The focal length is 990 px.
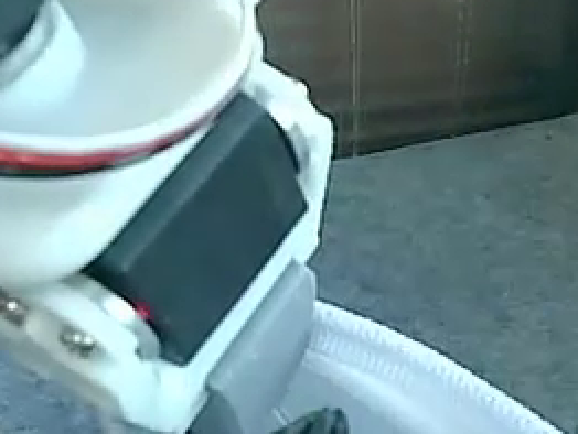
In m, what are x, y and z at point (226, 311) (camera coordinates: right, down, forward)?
(-0.010, 0.016, 0.168)

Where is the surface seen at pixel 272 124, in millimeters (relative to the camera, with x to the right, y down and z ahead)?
(-3, -15, 161)

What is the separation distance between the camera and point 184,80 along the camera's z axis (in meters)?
0.145

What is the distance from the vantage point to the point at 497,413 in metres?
0.218

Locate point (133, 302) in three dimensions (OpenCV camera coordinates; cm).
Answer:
(-2.3, 1.3, 15.3)

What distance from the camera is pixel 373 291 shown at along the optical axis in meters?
0.530

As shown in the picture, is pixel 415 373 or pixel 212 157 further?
pixel 415 373

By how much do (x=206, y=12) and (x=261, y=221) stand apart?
3.6cm

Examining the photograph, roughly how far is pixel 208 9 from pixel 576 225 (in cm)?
48.6

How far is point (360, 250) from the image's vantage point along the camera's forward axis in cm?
57.0

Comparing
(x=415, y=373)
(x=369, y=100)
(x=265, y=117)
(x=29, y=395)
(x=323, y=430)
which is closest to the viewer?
(x=323, y=430)

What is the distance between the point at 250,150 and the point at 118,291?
1.16 inches

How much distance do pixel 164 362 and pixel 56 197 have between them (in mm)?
35

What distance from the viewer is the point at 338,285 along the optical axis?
0.537 metres

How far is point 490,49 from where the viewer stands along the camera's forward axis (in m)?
0.728

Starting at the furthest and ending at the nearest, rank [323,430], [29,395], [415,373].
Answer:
[29,395] > [415,373] > [323,430]

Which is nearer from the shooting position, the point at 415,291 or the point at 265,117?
the point at 265,117

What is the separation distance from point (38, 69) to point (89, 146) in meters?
0.014

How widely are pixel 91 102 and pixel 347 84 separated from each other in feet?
1.870

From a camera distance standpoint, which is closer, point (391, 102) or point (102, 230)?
point (102, 230)

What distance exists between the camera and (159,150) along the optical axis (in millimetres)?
144

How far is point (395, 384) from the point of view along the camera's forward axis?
221mm

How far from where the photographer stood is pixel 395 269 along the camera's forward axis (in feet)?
1.808
